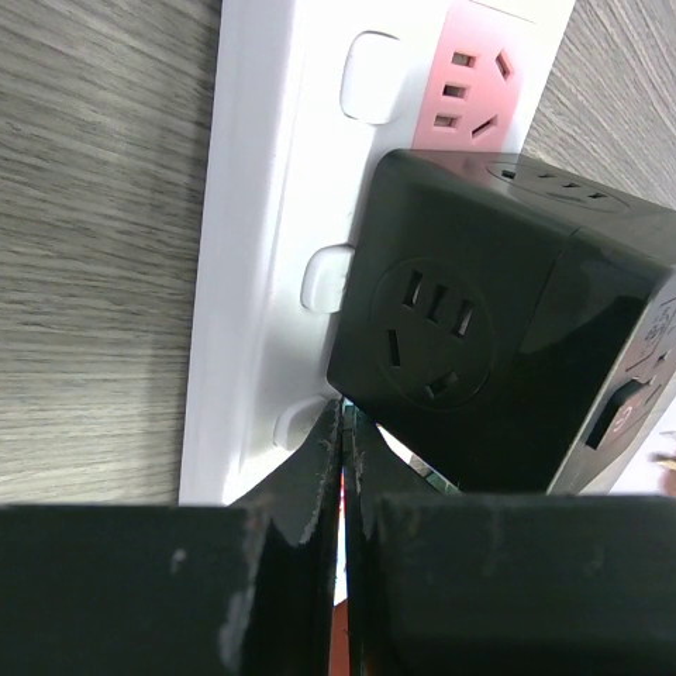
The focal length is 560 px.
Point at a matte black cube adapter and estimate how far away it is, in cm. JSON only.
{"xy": [528, 302], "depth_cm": 9.6}
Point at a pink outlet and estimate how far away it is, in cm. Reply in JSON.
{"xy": [472, 92], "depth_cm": 12.2}
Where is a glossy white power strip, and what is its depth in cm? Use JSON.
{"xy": [321, 78], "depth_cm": 9.7}
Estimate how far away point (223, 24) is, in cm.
10.3
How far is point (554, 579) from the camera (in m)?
0.032
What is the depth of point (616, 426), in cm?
10.6
